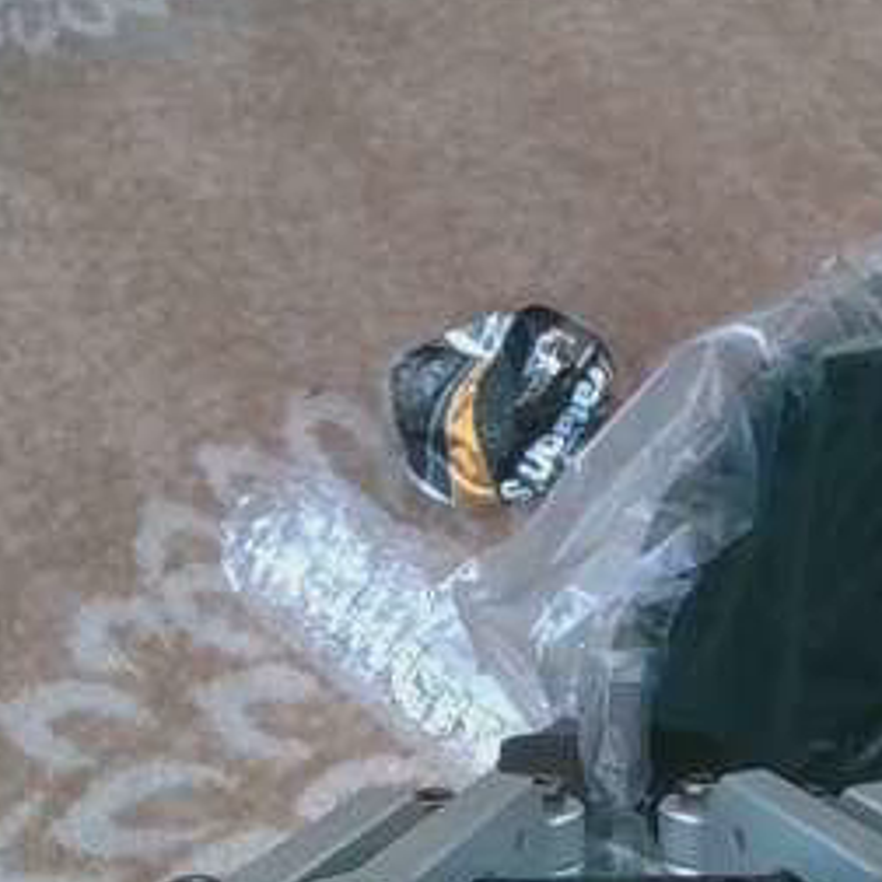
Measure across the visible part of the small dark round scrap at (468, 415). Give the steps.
True span ≈ 9.4 cm
Opposite edges: (392, 429), (609, 390)
Span in the image = sqrt((609 - 392)^2 + (429 - 390)^2) = 220 px
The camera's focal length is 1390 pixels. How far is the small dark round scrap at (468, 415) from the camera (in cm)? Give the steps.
Distance from the camera = focal length * true span / span in the image = 1390 * 9.4 / 220 = 59.4 cm
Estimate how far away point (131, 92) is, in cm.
74.3
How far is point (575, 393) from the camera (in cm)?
58.4
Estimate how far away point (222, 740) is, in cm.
52.5
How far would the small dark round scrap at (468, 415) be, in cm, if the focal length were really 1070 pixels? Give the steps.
Distance from the camera = focal length * true span / span in the image = 1070 * 9.4 / 220 = 45.7 cm
